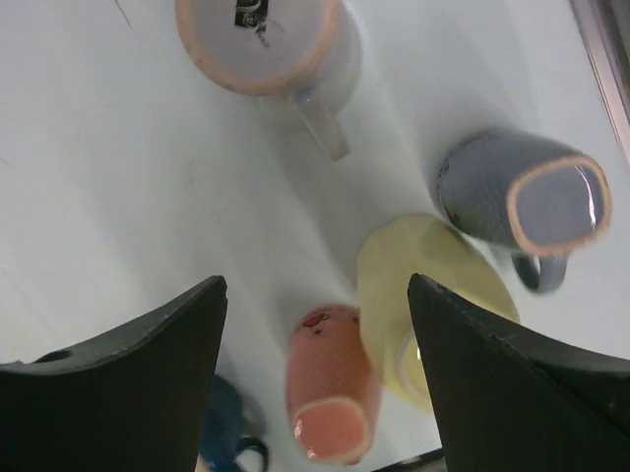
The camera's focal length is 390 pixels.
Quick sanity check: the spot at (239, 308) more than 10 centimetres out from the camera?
yes
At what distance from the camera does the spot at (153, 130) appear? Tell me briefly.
Roughly 25.6 centimetres from the viewpoint.
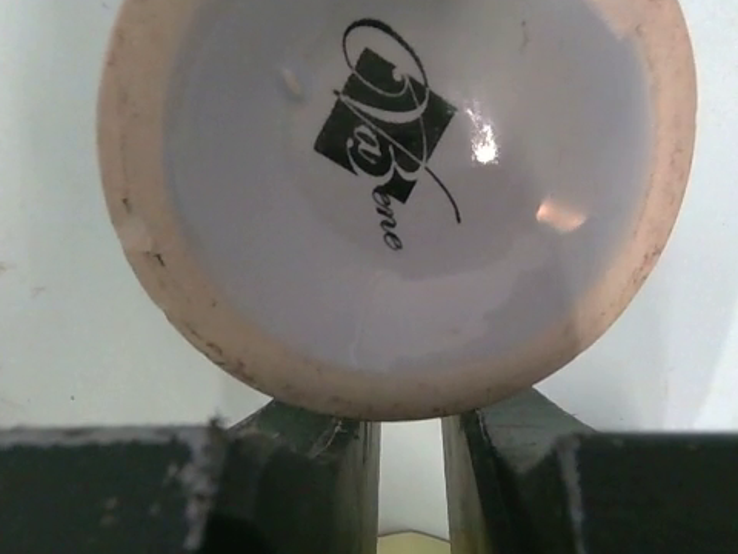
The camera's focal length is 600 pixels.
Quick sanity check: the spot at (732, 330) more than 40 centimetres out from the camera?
no
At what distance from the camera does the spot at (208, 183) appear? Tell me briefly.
Roughly 7.9 centimetres from the viewpoint.
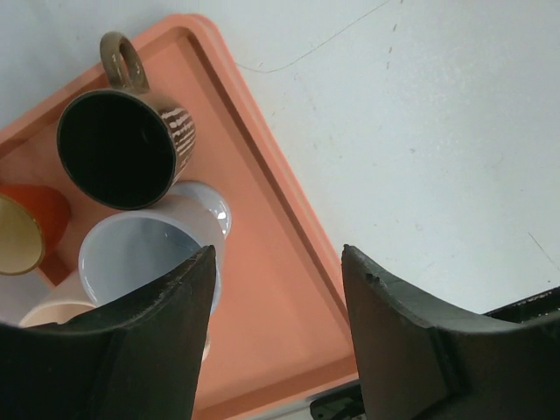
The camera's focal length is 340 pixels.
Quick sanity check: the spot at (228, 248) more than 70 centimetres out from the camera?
no
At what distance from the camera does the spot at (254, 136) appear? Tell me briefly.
Roughly 24.9 centimetres from the viewpoint.
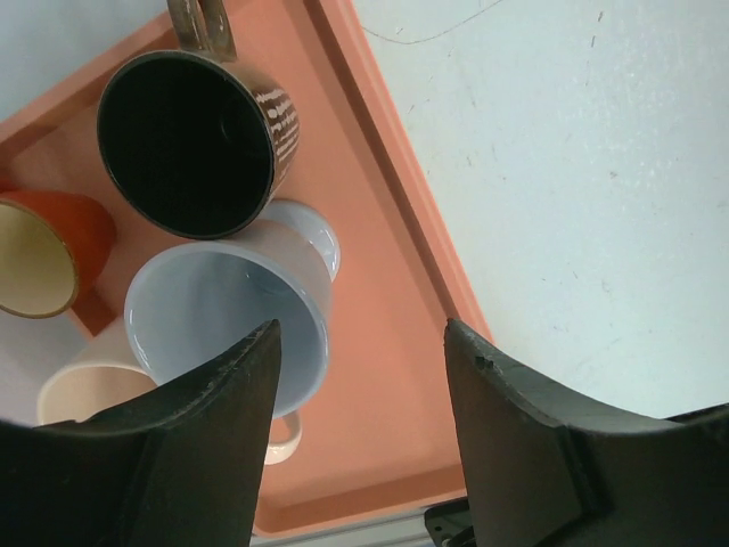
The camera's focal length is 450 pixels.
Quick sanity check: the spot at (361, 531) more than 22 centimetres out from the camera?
yes
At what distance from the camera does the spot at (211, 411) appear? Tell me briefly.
Roughly 8.4 centimetres from the viewpoint.
